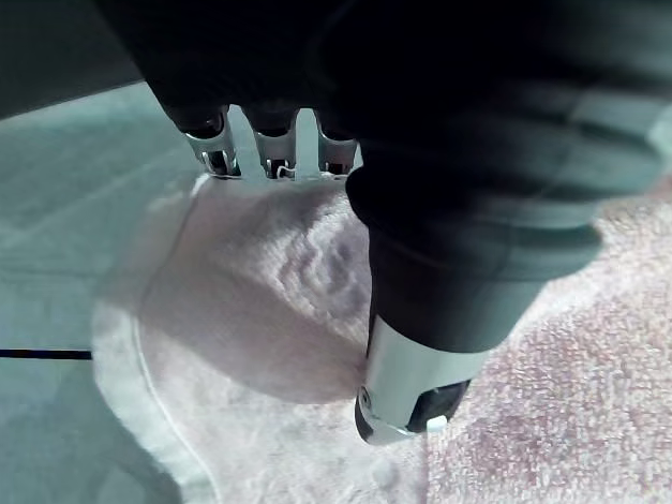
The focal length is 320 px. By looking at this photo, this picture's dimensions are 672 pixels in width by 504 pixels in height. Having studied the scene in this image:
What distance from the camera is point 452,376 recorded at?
80 millimetres

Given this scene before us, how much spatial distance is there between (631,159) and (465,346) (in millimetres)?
49

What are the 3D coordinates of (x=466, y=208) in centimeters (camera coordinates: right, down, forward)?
(2.5, -0.8, 6.2)

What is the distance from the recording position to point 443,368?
7.9 centimetres

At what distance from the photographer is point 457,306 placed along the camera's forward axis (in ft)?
0.237

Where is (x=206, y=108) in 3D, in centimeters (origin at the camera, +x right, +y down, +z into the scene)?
(-4.0, -4.4, 10.2)

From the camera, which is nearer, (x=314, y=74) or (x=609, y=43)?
(x=609, y=43)

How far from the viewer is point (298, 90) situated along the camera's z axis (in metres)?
0.077

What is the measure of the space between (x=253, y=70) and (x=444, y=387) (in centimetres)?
8.9

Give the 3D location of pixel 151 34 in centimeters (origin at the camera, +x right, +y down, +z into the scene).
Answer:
(-4.0, -4.7, 7.2)

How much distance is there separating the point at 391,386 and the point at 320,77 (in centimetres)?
7.7

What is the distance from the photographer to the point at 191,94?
0.087 meters

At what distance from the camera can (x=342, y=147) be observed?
0.438 ft

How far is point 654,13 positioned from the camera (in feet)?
0.138

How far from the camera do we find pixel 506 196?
0.061 meters

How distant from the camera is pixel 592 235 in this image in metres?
0.071

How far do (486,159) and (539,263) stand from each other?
0.028 m

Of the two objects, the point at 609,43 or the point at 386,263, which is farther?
the point at 386,263

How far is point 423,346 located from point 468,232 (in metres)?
0.032

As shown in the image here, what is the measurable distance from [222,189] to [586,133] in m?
0.158

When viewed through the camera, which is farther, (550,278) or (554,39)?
(550,278)
